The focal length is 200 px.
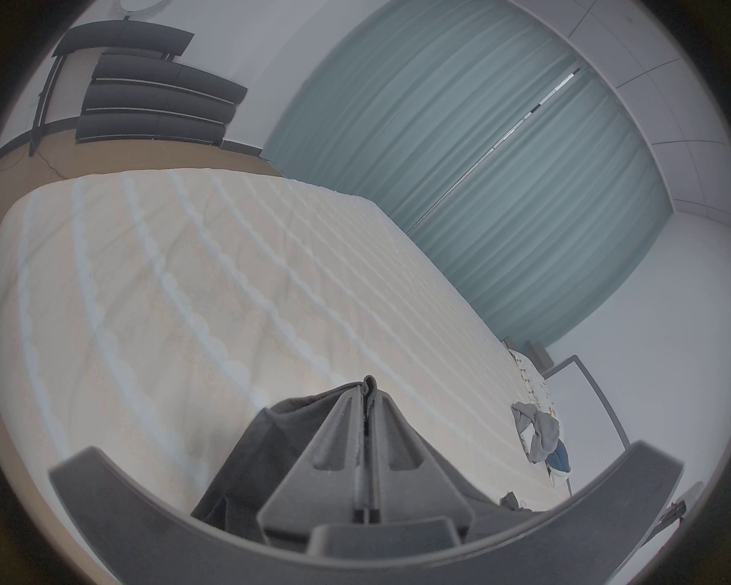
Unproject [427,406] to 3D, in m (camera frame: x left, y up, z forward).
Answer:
(-0.104, -0.189, 0.288)

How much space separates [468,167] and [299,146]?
150.4cm

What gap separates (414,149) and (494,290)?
1278 mm

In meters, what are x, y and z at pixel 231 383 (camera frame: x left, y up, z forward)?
(0.113, -0.077, 0.139)

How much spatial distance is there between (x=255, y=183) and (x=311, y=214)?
0.504 feet

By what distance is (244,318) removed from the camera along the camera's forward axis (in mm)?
187

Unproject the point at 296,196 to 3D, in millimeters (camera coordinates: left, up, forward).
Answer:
(181, 253, 475)

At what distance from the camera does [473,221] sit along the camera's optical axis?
1314 mm

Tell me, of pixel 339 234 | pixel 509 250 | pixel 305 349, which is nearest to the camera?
pixel 305 349

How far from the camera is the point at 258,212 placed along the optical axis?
320mm

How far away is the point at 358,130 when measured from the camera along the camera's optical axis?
1.342m

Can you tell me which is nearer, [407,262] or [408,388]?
[408,388]

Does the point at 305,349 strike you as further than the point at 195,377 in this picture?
Yes

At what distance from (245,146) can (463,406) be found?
7.894 feet

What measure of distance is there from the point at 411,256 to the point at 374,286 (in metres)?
0.524

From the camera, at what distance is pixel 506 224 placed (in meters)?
1.245

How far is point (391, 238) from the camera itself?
2.804 ft

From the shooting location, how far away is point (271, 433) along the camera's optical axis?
0.117 m

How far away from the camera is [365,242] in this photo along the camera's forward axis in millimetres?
588

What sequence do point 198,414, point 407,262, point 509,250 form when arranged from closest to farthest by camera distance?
point 198,414
point 407,262
point 509,250

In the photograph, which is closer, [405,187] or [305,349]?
[305,349]

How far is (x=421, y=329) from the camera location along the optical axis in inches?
18.11

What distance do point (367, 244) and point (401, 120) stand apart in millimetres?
1373
